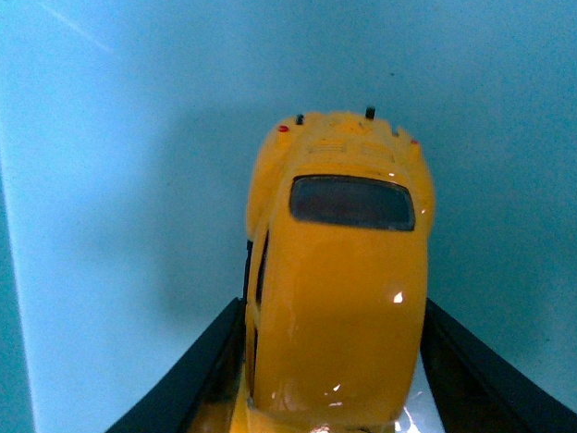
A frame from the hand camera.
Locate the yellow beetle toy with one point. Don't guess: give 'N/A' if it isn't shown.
(339,291)
